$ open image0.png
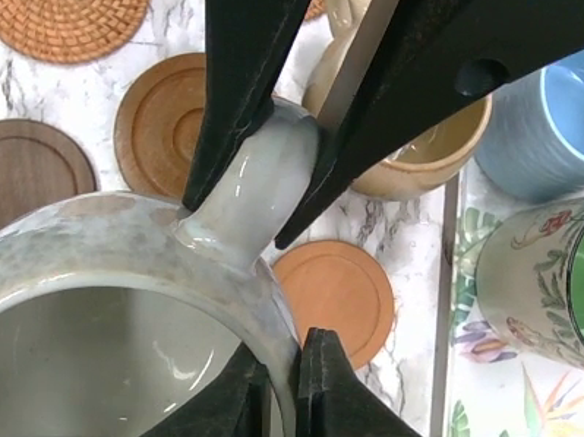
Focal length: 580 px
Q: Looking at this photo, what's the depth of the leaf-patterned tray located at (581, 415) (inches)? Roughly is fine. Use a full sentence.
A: The scene depth at the leaf-patterned tray located at (581, 415) is 15 inches.
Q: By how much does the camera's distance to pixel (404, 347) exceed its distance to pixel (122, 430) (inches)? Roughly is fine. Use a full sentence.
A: The distance from the camera to pixel (404, 347) exceeds that to pixel (122, 430) by 9 inches.
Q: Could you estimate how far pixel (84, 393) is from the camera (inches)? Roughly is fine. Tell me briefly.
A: Pixel (84, 393) has a depth from the camera of 6 inches.
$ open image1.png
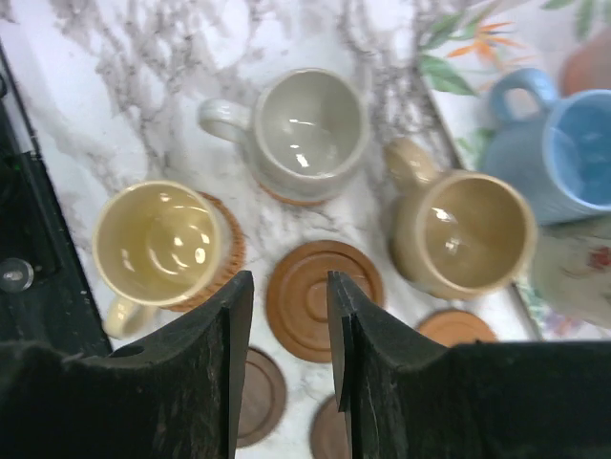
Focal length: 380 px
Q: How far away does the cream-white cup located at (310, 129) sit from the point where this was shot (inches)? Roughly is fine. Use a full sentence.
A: The distance from the camera to the cream-white cup located at (310, 129) is 13 inches.
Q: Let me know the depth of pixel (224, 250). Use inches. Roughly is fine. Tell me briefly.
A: Looking through the camera, pixel (224, 250) is about 11 inches away.
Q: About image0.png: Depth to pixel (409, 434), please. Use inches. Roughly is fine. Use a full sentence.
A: By my estimate, pixel (409, 434) is 3 inches from the camera.
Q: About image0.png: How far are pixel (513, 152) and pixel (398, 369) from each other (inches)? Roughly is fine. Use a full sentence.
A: A straight line from pixel (513, 152) to pixel (398, 369) would be 6 inches long.
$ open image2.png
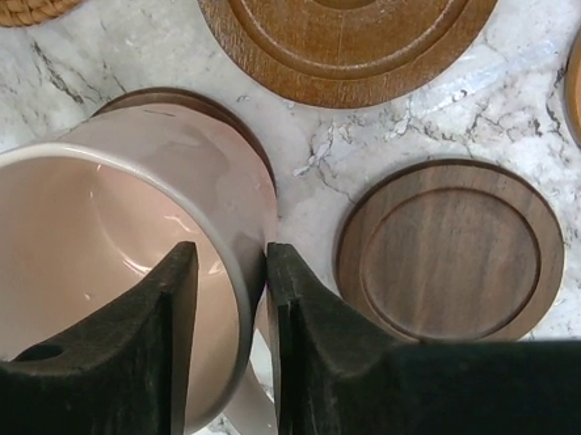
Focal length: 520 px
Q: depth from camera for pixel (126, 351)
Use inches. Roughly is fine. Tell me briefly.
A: The image puts pixel (126, 351) at a depth of 3 inches.
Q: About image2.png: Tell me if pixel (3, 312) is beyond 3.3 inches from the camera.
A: yes
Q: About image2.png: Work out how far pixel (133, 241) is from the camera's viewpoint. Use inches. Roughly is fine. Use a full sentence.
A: The distance from the camera to pixel (133, 241) comes out to 8 inches.
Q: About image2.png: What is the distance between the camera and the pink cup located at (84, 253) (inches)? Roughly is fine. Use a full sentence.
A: The estimated depth of the pink cup located at (84, 253) from the camera is 7 inches.
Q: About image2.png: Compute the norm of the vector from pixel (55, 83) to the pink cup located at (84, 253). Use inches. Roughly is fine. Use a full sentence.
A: The vector from pixel (55, 83) to the pink cup located at (84, 253) has a length of 3 inches.
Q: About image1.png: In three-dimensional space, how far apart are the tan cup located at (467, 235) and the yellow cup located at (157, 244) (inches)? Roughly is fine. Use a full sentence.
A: Between the tan cup located at (467, 235) and the yellow cup located at (157, 244), the distance is 11 inches.
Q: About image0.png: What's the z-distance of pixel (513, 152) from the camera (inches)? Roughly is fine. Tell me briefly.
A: Pixel (513, 152) appears at a camera distance of 14 inches.
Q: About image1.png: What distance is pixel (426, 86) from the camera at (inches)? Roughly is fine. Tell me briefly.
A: Along the camera's viewing axis, pixel (426, 86) is 14 inches out.
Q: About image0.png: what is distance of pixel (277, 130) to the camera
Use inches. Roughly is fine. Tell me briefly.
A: The scene depth at pixel (277, 130) is 5 inches.
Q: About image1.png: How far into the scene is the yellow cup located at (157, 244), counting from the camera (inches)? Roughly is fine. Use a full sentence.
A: The range from the camera to the yellow cup located at (157, 244) is 13 inches.
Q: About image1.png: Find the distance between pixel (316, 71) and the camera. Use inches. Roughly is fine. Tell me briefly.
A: Pixel (316, 71) is at a depth of 10 inches.
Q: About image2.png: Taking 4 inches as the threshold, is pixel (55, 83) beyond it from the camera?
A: yes
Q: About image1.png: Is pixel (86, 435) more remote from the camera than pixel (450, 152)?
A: no
